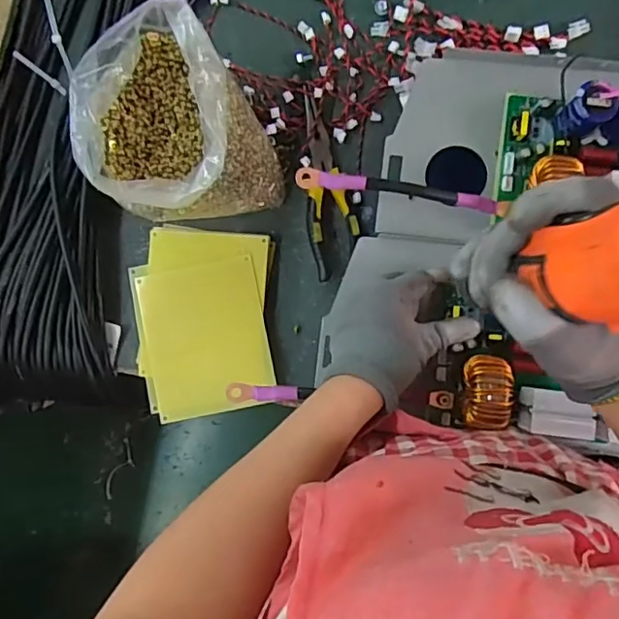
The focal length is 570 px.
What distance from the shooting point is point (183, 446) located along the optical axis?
1337 millimetres

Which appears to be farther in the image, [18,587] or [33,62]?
[18,587]

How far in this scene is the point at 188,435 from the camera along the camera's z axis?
1.34 m

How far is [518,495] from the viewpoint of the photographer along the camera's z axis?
0.31 m

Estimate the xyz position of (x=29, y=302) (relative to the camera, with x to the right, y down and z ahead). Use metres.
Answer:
(-0.296, -0.008, 0.602)

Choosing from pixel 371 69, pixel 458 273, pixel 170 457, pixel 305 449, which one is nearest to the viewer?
pixel 458 273

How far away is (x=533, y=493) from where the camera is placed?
0.32m

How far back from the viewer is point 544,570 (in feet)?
0.70

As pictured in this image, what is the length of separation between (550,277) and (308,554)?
0.16 meters

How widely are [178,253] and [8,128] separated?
0.23m

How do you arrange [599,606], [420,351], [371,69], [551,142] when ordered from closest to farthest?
[599,606] → [420,351] → [551,142] → [371,69]

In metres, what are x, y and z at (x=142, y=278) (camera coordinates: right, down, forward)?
(-0.176, -0.032, 0.600)

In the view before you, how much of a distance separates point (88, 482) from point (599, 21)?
130.4 centimetres

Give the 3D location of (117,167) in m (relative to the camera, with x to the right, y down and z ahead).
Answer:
(-0.173, -0.129, 0.516)

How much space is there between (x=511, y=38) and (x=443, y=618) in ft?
1.86

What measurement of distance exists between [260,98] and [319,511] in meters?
0.47

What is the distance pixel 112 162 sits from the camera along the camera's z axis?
513mm

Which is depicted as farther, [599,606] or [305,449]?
[305,449]

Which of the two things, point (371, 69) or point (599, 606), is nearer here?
point (599, 606)

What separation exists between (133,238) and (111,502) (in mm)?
932

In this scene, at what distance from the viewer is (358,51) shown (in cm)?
60.1

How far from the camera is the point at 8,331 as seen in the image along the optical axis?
608mm

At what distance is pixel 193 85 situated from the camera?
1.578 ft
